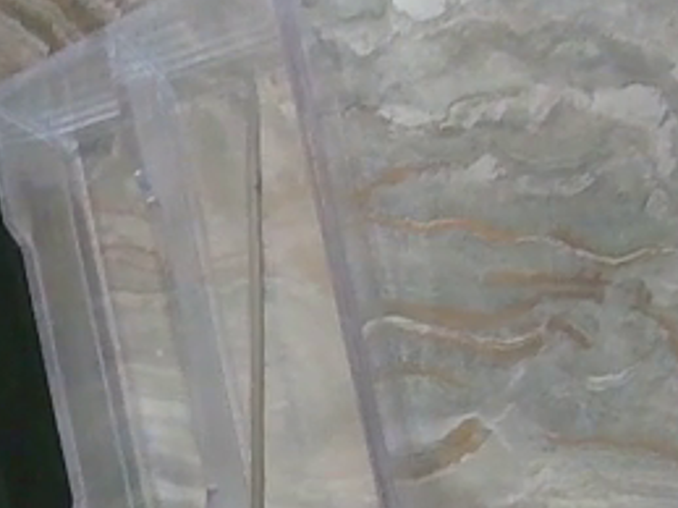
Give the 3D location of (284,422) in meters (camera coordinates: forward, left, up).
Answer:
(0.212, 0.012, -0.035)

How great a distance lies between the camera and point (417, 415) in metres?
0.20

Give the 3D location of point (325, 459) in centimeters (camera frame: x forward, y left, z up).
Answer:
(20.9, 0.3, -4.2)

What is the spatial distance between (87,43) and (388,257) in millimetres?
80

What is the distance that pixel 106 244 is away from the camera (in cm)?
22.8

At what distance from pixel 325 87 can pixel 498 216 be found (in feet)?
0.14

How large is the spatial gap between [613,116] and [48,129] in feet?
0.41

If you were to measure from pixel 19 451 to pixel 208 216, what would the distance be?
6.5cm

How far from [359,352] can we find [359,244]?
0.070 ft

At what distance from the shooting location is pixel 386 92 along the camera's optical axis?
0.662ft

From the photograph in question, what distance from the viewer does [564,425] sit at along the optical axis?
190 mm

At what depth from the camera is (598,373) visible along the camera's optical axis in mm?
187

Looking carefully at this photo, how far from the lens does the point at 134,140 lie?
21.5 centimetres

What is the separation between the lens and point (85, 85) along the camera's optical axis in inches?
8.79

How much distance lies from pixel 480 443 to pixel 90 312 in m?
0.09

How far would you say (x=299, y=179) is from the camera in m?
0.21

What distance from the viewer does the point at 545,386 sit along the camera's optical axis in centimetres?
19.1

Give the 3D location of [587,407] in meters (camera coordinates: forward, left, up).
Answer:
(0.188, -0.045, -0.028)
